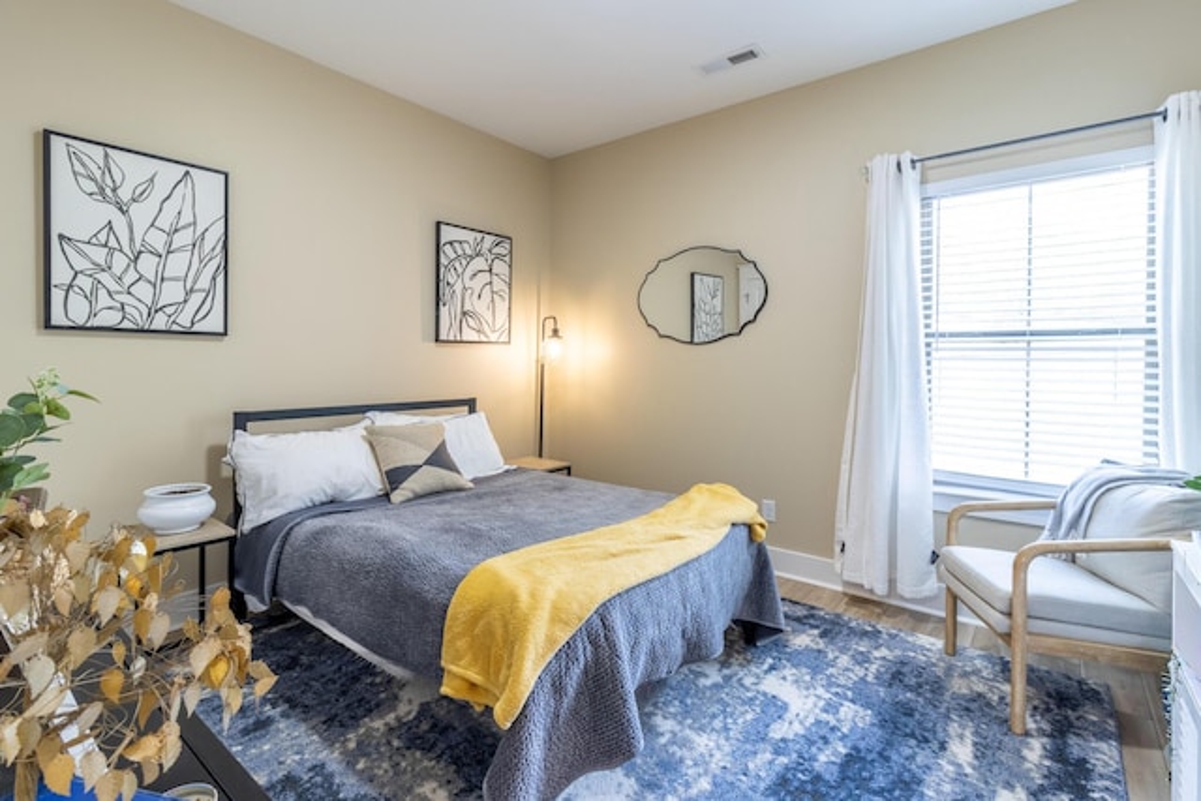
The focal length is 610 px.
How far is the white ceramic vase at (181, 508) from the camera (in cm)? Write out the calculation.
Edges: (136, 514), (215, 503)
Actual size: about 32.2 cm
Size in the image = sqrt((215 - 136)^2 + (514 - 503)^2) = 80 px
Depth = focal length * actual size / size in the image = 610 * 32.2 / 80 = 245.5 cm
